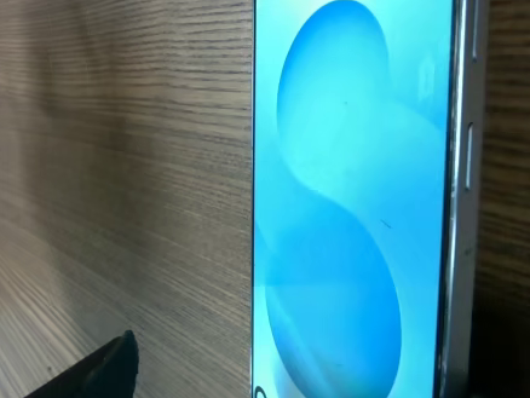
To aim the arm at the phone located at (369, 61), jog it 1.8 cm right and 6.6 cm up.
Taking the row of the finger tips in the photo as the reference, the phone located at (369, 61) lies above it.
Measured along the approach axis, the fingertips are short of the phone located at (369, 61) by 0.8 cm.
